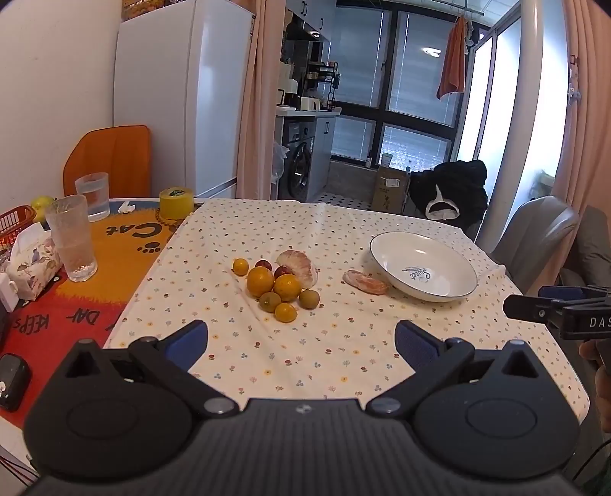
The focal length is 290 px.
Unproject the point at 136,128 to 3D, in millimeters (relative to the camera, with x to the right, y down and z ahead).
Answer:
(-689, -525, 946)

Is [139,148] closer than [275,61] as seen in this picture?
Yes

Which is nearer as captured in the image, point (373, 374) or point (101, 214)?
point (373, 374)

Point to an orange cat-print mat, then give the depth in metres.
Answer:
[76,305], 0.312 metres

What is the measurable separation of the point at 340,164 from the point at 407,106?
3.136 feet

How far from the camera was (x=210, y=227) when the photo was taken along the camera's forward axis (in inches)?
20.76

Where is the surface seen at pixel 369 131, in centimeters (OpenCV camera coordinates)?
(69.8, -130.9, 274.7)

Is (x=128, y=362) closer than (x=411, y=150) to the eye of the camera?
Yes

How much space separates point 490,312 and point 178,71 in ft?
3.943

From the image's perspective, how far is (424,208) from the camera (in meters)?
1.332

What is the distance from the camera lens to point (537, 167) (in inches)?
41.83

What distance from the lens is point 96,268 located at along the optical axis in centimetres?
38.2

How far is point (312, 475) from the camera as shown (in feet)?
0.126

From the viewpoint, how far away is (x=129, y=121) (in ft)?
3.229

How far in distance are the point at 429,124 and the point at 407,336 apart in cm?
296.3

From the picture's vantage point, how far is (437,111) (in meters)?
2.376

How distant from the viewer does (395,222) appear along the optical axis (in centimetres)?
69.7

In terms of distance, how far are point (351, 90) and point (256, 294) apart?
291.4cm
